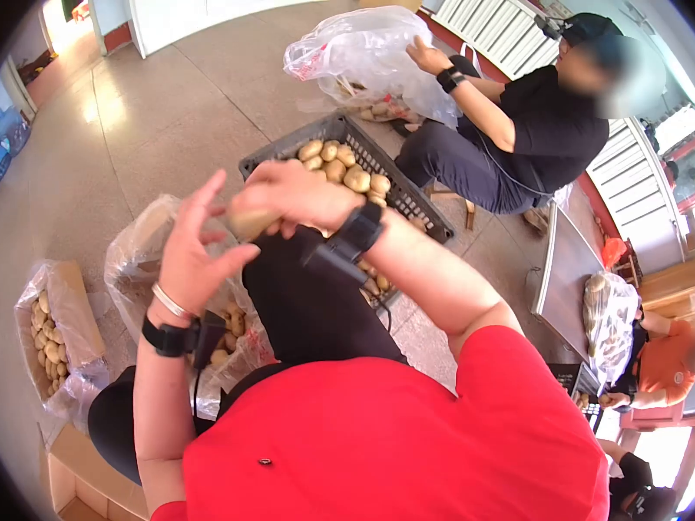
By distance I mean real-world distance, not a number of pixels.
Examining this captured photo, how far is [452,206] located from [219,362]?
990mm

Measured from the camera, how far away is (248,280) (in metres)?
0.398

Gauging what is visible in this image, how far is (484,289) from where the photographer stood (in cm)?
28.1

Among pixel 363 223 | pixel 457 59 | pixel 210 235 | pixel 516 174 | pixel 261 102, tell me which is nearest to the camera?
pixel 363 223

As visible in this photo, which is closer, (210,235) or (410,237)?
(410,237)

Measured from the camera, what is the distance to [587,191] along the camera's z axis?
1327 mm

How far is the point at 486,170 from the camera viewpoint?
2.072 ft

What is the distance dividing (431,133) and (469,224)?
0.587 m

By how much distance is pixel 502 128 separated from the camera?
0.476 meters

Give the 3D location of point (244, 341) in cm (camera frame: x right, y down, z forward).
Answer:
(-23.0, 17.8, 54.2)

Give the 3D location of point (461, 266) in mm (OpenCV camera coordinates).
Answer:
(126, 7, 278)

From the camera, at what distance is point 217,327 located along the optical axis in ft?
0.881

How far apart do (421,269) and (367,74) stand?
61.2 centimetres

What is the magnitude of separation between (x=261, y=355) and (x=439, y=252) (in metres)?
0.456

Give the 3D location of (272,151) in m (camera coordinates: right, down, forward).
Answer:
(-0.189, -0.273, 0.612)

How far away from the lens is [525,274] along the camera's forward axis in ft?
3.421

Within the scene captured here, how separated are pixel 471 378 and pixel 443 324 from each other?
0.080m

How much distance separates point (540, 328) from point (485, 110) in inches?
38.27

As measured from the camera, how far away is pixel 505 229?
1.051m

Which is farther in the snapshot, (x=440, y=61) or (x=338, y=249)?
(x=440, y=61)

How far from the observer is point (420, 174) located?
0.621 m

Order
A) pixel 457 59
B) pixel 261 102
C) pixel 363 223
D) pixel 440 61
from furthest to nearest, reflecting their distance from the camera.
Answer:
pixel 261 102 > pixel 457 59 > pixel 440 61 > pixel 363 223

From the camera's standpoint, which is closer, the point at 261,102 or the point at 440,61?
the point at 440,61
